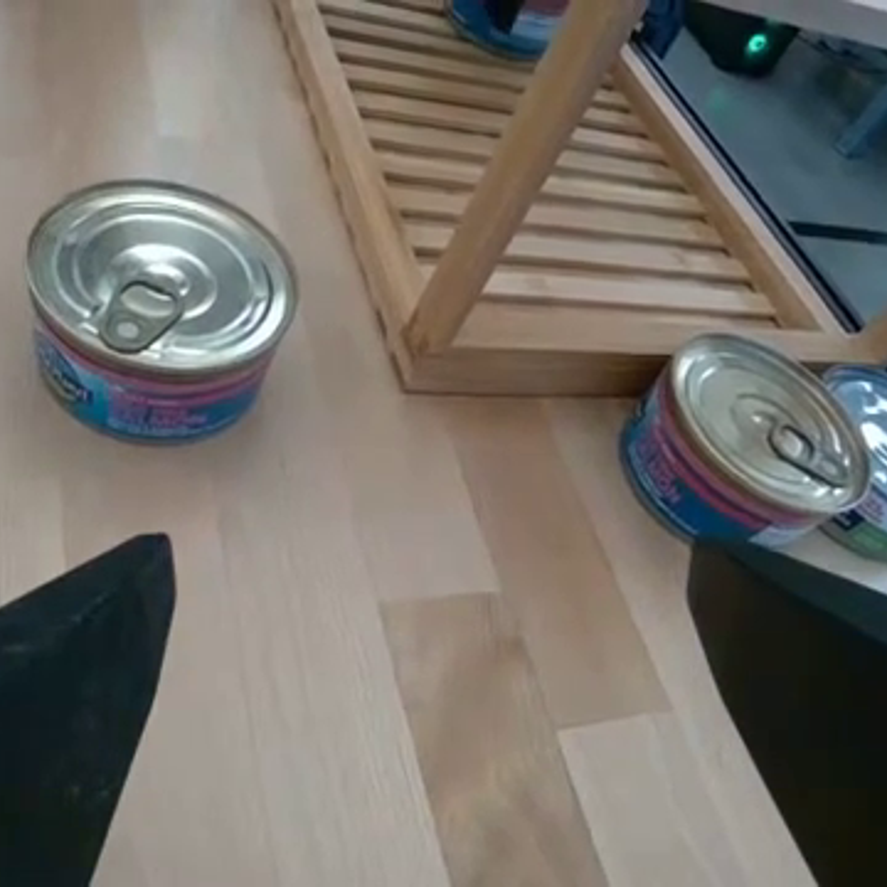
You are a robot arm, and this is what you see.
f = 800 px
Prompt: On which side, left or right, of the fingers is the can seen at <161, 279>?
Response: Left

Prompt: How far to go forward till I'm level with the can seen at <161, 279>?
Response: ~6.3in

